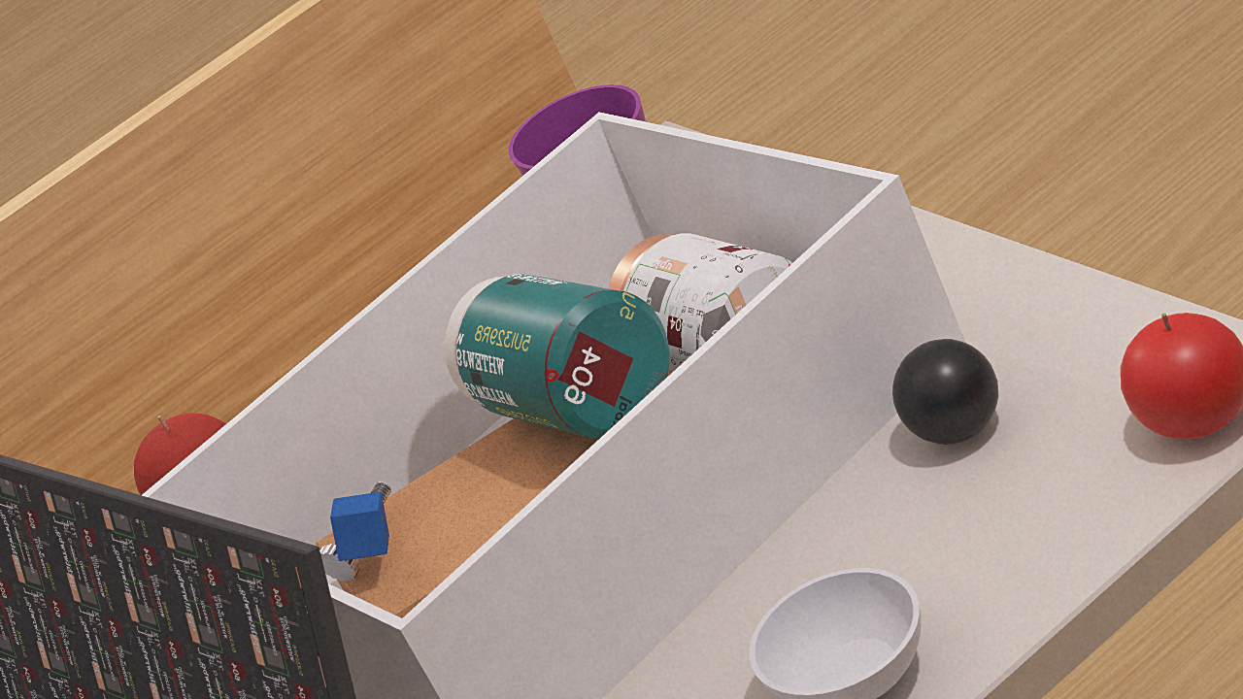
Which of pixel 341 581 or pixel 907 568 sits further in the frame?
pixel 341 581

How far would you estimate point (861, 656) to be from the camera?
136.2 centimetres

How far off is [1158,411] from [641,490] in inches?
10.45

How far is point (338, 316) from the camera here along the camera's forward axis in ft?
6.422

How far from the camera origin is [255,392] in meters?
1.936

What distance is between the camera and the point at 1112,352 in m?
1.489

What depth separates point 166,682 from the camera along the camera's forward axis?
137.3 cm

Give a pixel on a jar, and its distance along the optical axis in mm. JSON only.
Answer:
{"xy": [555, 351], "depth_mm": 1462}

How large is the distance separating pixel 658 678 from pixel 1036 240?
61.34 inches

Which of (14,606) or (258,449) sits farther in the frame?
(258,449)

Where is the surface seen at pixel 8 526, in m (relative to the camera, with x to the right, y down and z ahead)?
(-0.321, 0.093, 1.430)

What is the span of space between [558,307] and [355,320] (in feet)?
0.537

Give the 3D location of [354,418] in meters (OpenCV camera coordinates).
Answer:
(-0.156, 0.041, 1.600)

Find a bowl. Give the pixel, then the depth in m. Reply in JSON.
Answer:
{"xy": [838, 637], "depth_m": 1.377}

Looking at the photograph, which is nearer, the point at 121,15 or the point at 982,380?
the point at 982,380

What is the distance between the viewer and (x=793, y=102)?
333.1 centimetres

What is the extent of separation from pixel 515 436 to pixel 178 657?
0.282m

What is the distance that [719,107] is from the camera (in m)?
3.395

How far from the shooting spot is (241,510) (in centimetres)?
156.2
